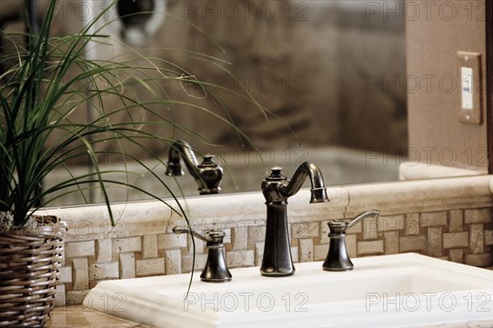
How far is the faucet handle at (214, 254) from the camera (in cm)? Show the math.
Edges: (173, 233), (225, 233)
Physical size ≈ 10.2 cm
Size in the image = 225 - 173 = 52 px
Focal length ≈ 1600 px
Depth = focal length · physical size / size in the image = 1600 · 10.2 / 52 = 313.8 cm
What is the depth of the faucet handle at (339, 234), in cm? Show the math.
Edges: (365, 211), (336, 271)
Physical size ≈ 13.8 cm
Size in the image = √((365 - 336)² + (271 - 211)²) = 67 px
Depth = focal length · physical size / size in the image = 1600 · 13.8 / 67 = 329.6 cm
